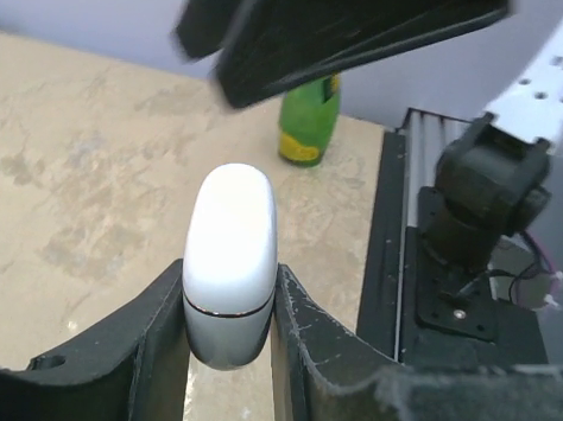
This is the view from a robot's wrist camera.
### Ranking point (188, 104) and point (320, 361) by distance from the camera, which comes out farther?
point (188, 104)

### Q: distance between point (513, 187) and point (485, 183)?
0.021 m

### how far away is point (64, 43) from the camera in this shot
0.765 m

